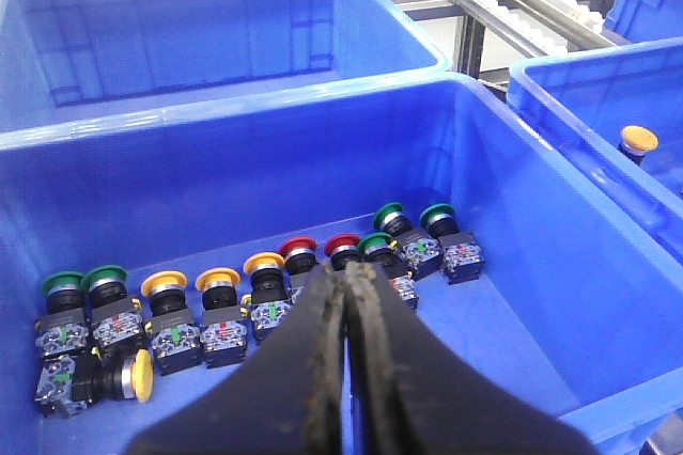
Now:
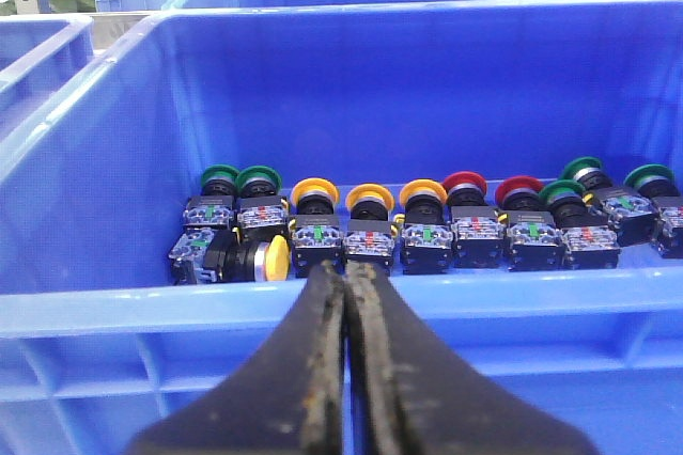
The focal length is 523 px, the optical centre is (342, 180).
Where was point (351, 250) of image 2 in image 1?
[208, 347]
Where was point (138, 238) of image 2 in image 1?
[5, 408]
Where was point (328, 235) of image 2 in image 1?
[186, 334]
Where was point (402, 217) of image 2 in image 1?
[249, 297]
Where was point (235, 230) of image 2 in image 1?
[95, 351]
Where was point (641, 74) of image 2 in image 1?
[425, 132]
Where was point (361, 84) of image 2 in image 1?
[193, 178]
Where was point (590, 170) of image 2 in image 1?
[394, 215]
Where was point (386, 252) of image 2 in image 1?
[240, 341]
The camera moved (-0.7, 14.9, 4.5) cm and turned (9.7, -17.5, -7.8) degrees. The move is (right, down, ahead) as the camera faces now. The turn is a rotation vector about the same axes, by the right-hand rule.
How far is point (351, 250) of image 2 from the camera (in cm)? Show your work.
Same point in image 1: (208, 347)
Lens distortion: small
With the camera's turn undone = (208, 347) rotated by (-9.7, 17.5, 7.8) degrees = (339, 433)
Shift in y = 433 − 250 = 183 px
Pixels from centre = 433 − 180 = 253 px
Depth = (focal length × move down − pixels from centre × move ahead) ÷ shift = (523 × 14.9 − 253 × 4.5) ÷ 183 = (7792.7 − 1138.5) ÷ 183 = 6654.2 ÷ 183 = 36.4 cm
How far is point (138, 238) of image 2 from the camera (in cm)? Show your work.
Same point in image 1: (5, 408)
Lens distortion: small
With the camera's turn undone = (5, 408) rotated by (-9.7, 17.5, 7.8) degrees = (152, 444)
Shift in y = 444 − 238 = 206 px
Pixels from centre = 444 − 180 = 264 px
Depth = (focal length × move down − pixels from centre × move ahead) ÷ shift = (523 × 14.9 − 264 × 4.5) ÷ 206 = (7792.7 − 1188) ÷ 206 = 6604.7 ÷ 206 = 32.1 cm
